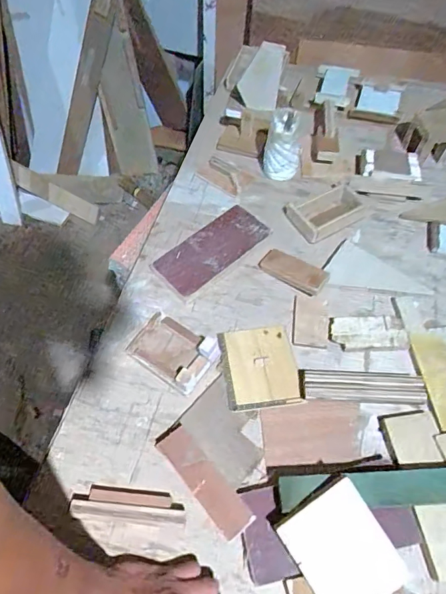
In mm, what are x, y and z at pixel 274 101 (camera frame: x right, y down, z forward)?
(113, -427, 915)

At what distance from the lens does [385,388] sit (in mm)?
557

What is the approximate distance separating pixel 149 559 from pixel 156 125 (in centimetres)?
198.5

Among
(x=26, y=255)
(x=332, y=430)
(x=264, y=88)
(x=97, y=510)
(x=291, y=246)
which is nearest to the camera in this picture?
(x=97, y=510)

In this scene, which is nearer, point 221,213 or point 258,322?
point 258,322

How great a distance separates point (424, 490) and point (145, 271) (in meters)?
0.49

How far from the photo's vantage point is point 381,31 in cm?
139.2

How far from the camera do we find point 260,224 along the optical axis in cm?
70.6

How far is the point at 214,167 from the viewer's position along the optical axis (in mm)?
811

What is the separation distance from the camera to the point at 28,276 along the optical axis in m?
1.66

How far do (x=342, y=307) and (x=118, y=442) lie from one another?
0.37 metres

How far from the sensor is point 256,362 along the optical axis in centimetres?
58.3

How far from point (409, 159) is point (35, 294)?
54.73 inches

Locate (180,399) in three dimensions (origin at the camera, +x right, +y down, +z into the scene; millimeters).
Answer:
(-58, 140, 572)

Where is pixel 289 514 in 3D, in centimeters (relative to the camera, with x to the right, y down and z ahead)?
(7.1, 23.3, 44.8)

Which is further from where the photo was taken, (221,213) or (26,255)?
(26,255)

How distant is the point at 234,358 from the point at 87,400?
211 mm

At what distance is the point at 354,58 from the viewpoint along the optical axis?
4.945 feet

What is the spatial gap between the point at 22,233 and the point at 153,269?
52.96 inches

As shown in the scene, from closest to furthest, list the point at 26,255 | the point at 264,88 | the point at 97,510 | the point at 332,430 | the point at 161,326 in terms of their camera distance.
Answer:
the point at 97,510
the point at 332,430
the point at 161,326
the point at 264,88
the point at 26,255

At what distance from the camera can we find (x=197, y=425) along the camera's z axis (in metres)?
0.54

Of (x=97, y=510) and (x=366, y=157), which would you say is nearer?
(x=97, y=510)

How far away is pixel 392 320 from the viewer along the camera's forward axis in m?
0.62
